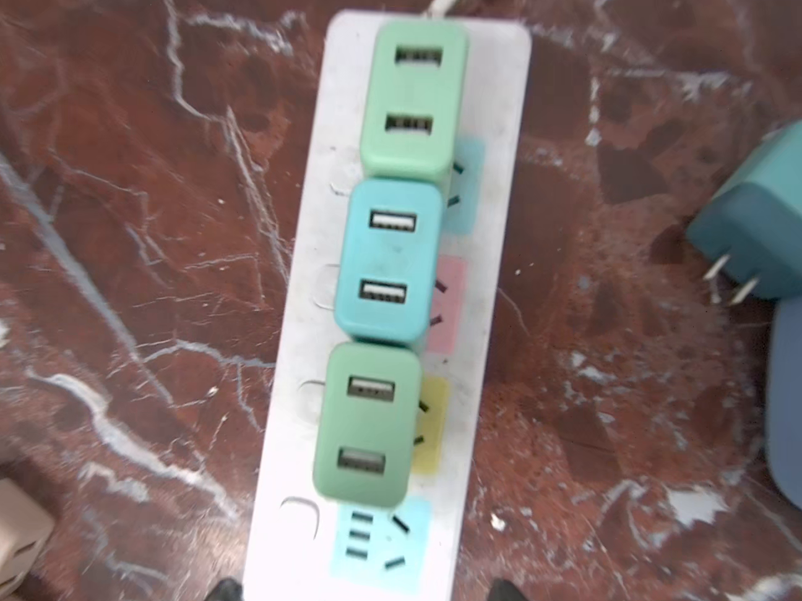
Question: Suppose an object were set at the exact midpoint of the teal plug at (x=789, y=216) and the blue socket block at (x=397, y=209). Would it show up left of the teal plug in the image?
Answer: yes

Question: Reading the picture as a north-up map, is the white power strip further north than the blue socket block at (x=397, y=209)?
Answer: no

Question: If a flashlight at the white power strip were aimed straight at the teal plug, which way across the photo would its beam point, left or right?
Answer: right

